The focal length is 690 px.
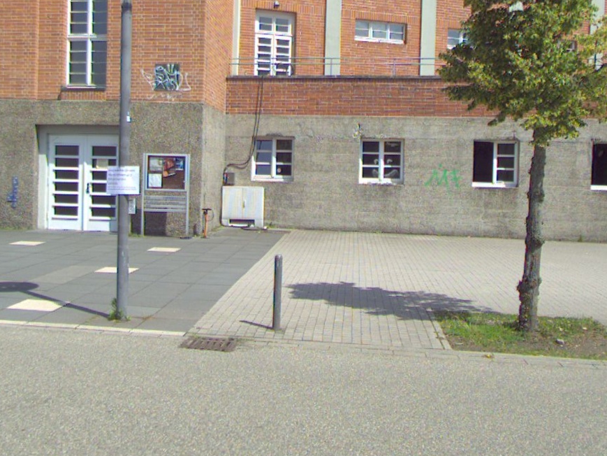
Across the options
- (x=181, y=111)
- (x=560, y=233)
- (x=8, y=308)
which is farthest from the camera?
(x=560, y=233)

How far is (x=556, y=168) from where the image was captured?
18425 mm

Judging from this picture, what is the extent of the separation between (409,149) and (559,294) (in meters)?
9.05

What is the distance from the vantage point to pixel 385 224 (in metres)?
18.8

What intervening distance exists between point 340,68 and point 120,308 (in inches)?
589

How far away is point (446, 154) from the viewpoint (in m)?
18.6

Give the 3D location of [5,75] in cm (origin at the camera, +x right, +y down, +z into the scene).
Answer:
(-735, -358, 1627)

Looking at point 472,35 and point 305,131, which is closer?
point 472,35

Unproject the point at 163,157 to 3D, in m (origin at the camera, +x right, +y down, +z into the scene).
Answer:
(-3.26, -1.57, 15.63)

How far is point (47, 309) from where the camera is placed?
7.72 m

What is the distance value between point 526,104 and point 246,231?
10.1m

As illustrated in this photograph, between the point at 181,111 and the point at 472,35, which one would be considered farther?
the point at 181,111

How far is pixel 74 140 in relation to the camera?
16.6m

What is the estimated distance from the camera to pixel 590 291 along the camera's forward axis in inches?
419

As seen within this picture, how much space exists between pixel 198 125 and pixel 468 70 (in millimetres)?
9485

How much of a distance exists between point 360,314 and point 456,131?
11.3 meters

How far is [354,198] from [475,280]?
799cm

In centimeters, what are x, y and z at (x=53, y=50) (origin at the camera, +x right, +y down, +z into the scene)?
(-615, -419, 1628)

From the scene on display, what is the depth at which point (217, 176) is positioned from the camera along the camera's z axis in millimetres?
18678

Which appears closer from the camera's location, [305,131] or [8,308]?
[8,308]

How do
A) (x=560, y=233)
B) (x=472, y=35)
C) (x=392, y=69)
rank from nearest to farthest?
(x=472, y=35)
(x=560, y=233)
(x=392, y=69)

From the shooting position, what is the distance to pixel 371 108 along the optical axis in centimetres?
1863

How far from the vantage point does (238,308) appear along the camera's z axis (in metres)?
8.18
